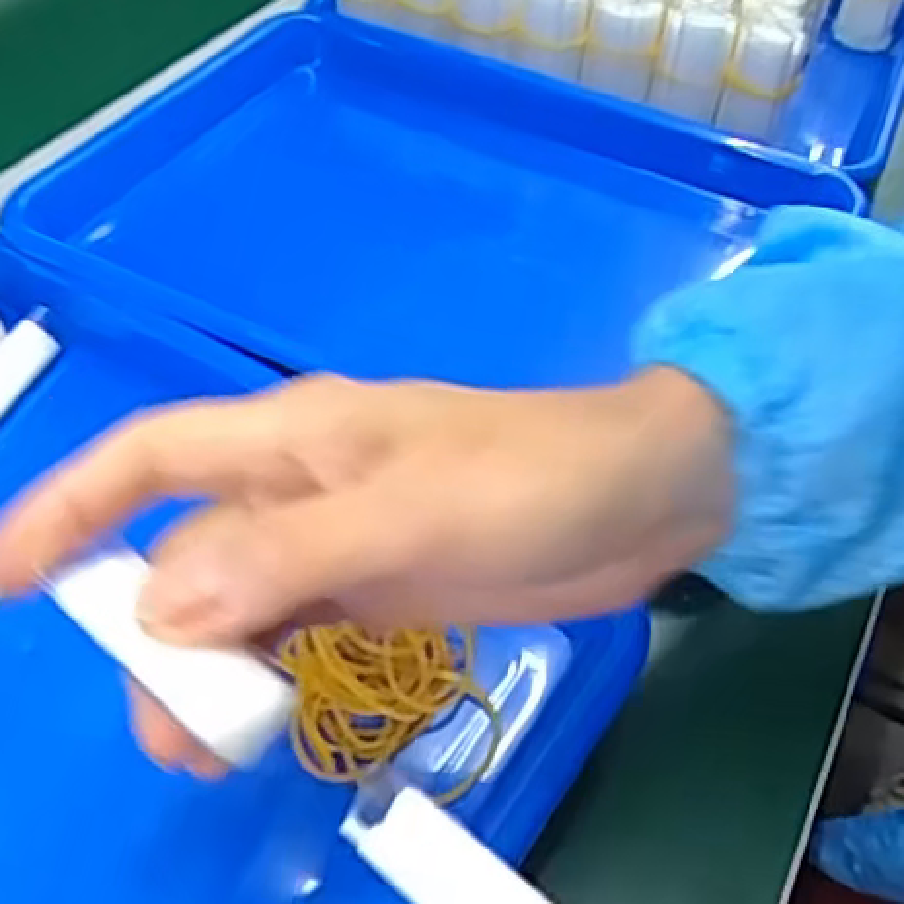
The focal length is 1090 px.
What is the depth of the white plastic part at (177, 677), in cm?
22.8
